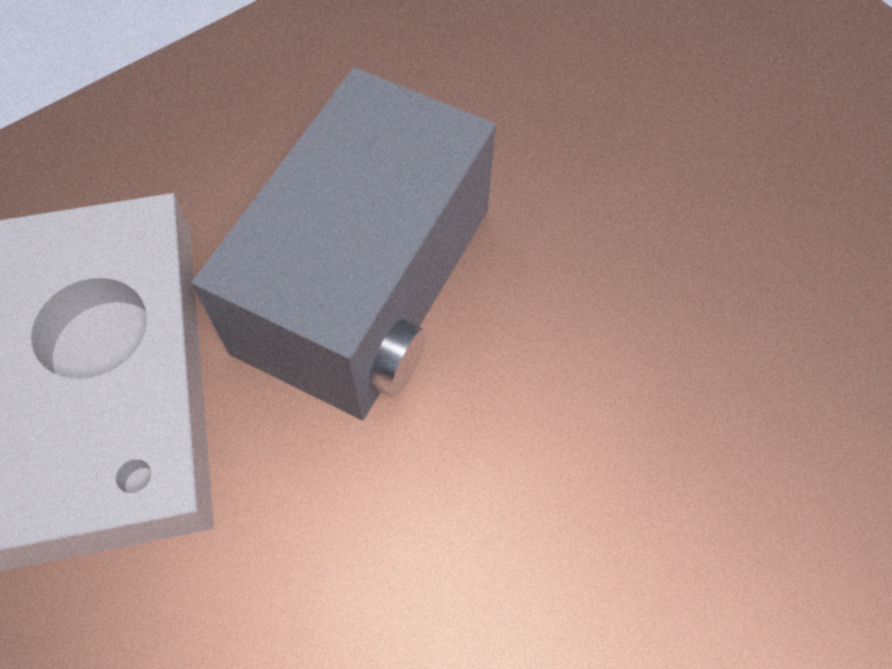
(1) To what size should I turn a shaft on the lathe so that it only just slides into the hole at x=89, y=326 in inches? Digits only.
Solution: 1.4
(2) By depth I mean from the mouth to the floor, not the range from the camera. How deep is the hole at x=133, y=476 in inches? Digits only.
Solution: 0.3
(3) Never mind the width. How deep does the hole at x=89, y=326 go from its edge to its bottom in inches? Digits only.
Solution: 0.7
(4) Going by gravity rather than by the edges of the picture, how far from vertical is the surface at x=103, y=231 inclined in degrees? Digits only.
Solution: 90
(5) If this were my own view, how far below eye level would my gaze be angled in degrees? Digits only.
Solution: 63
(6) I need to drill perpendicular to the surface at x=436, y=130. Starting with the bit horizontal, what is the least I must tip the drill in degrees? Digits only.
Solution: 90
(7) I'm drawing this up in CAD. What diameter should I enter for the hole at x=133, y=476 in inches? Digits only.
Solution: 0.4
